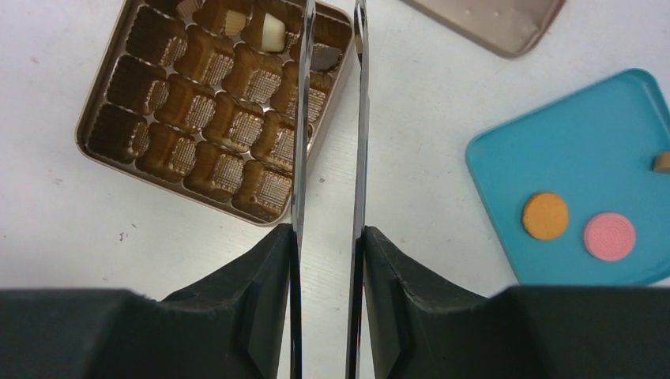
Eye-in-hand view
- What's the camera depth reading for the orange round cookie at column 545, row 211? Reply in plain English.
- It's about 12.2 in away.
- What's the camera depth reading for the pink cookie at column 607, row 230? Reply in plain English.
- It's about 12.2 in away.
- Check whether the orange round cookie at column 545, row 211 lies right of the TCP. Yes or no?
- yes
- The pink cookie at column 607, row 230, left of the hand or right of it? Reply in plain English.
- Right, no doubt.
